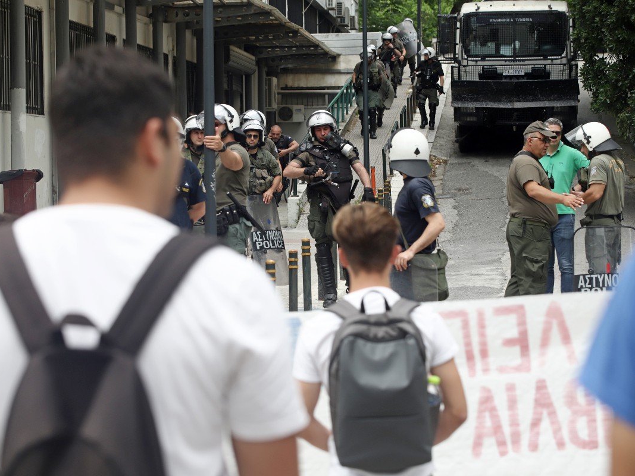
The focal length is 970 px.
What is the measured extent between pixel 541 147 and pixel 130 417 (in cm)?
732

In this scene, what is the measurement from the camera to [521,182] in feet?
27.3

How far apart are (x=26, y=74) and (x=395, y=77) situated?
17570mm

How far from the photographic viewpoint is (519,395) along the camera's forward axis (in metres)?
5.12

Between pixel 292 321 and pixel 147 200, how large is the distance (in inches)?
129

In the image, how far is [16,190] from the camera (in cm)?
1194

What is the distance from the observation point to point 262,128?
10535 mm

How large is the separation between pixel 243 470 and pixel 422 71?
75.8 ft

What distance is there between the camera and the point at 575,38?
18.2 m

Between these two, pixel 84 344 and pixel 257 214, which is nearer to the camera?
pixel 84 344

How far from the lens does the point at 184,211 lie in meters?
7.59

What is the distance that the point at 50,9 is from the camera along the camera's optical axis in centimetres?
1491

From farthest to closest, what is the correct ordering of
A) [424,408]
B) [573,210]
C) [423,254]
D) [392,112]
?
1. [392,112]
2. [573,210]
3. [423,254]
4. [424,408]

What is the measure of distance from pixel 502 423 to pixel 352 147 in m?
5.00

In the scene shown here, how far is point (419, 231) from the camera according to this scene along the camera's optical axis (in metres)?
6.64

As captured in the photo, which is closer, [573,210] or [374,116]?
[573,210]

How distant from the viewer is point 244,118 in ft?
35.8

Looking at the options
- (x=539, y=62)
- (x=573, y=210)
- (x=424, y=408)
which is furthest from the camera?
(x=539, y=62)

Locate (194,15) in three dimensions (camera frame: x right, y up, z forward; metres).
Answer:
(-2.42, 4.38, 19.19)

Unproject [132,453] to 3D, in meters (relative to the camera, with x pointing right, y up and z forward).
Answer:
(-0.29, -0.33, 1.51)

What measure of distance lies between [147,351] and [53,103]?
0.49 metres

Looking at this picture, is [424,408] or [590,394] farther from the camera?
[424,408]

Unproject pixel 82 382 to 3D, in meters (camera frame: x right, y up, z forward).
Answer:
(-0.36, -0.22, 1.51)
